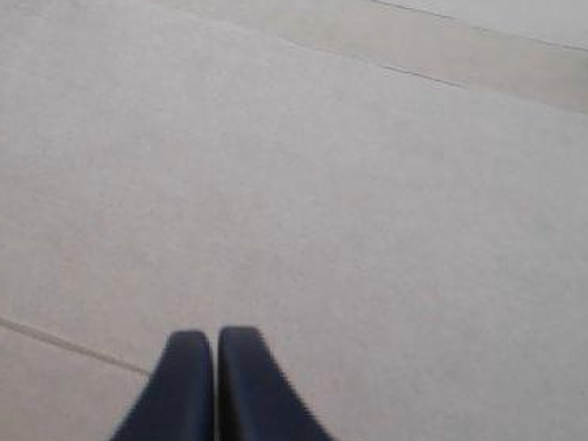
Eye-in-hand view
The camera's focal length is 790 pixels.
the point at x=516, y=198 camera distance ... 398 mm
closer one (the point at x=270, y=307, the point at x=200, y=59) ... the point at x=270, y=307
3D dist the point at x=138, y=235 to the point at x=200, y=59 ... 128 mm
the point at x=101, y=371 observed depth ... 298 mm
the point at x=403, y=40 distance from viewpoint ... 466 mm
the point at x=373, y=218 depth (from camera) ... 374 mm
